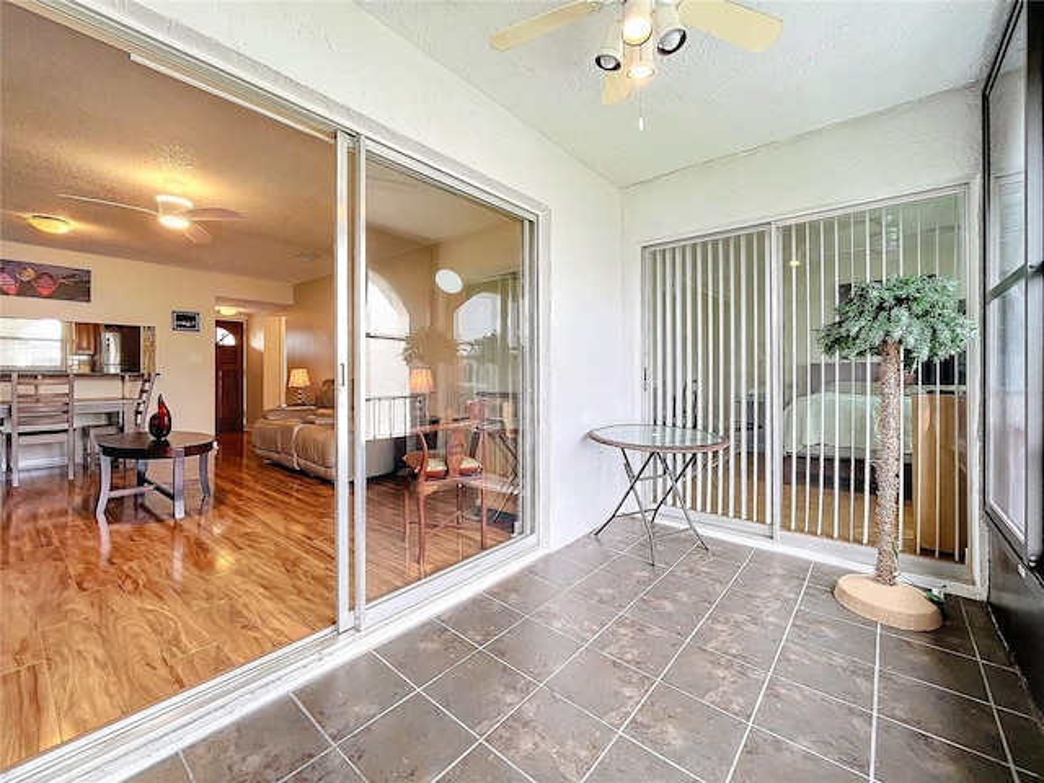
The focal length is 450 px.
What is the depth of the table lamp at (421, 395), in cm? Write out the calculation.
Endpoints: (422, 365), (422, 425)
Real size ≈ 30.6 cm
Size in the image = 425 − 365 = 60 px
Distance from the camera = focal length × real size / size in the image = 450 × 30.6 / 60 = 229.5 cm
